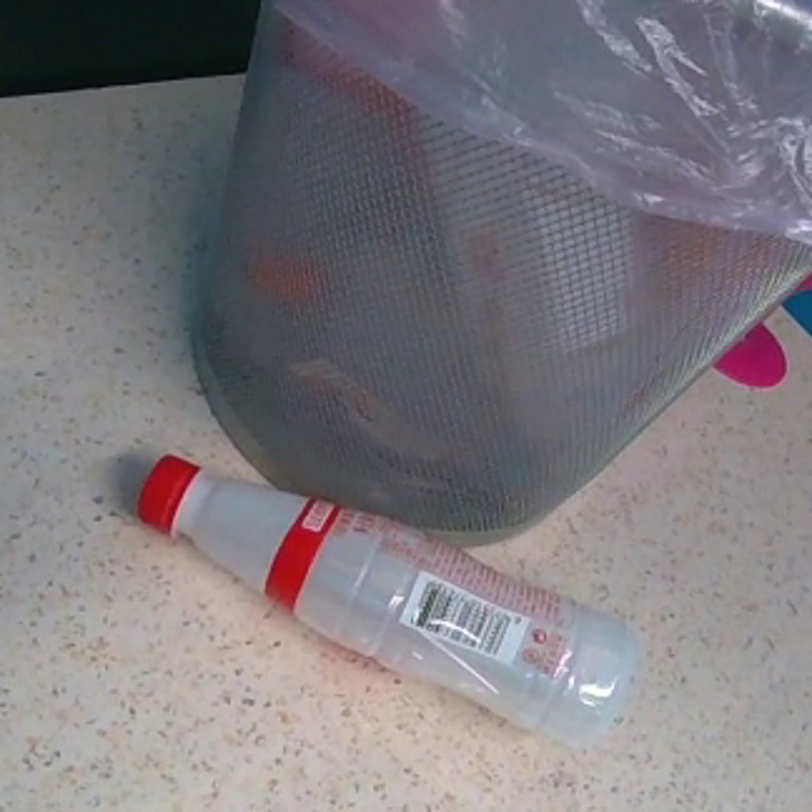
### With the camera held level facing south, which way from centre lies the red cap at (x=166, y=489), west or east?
East

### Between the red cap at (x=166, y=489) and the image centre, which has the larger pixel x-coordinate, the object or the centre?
The centre

